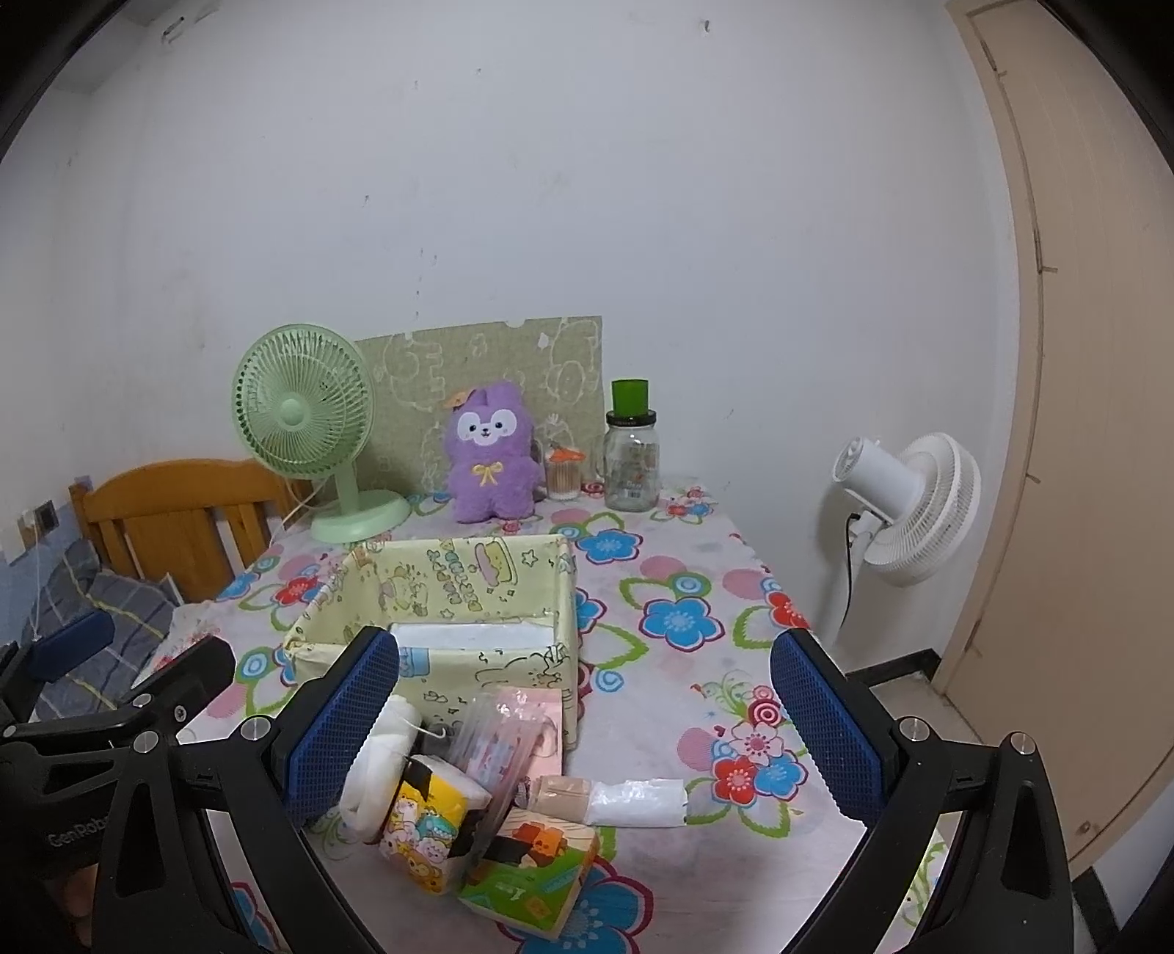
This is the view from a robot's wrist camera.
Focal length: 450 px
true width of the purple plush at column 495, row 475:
4.8 inches
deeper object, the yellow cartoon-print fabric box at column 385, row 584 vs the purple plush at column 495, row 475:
the purple plush
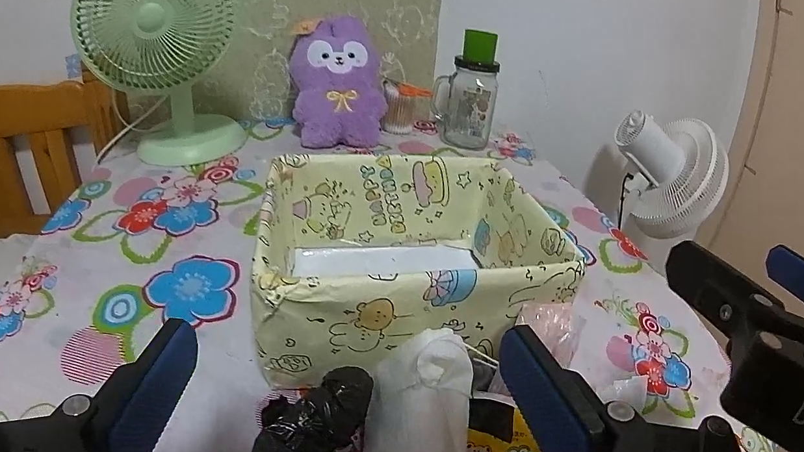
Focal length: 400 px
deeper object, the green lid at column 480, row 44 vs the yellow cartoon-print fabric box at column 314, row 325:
the green lid
